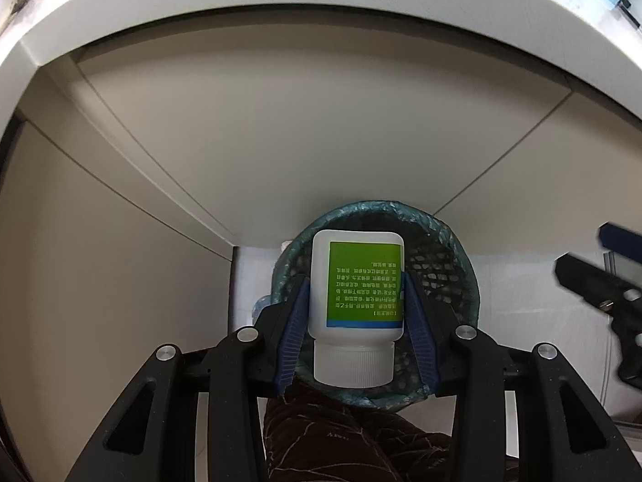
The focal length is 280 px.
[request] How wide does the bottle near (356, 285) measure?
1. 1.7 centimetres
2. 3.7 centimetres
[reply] 2. 3.7 centimetres
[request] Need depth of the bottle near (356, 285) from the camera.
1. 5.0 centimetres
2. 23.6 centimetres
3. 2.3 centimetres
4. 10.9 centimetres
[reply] 4. 10.9 centimetres
